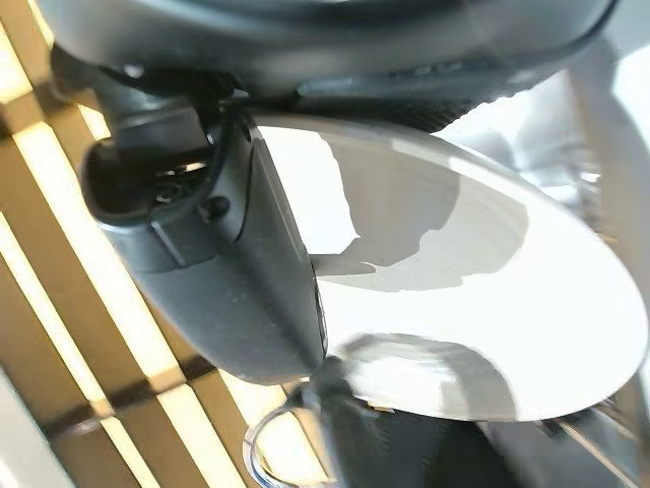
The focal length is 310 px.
From the lens, the point at [289, 114] is about 70 millimetres away.
The point at [469, 324] sits deeper in the scene than the point at [180, 125], by 109 millimetres.
distance from the point at [180, 125] to the point at [380, 130] is roughly 46 millimetres
The image puts the point at [621, 349] at a depth of 121 millimetres.
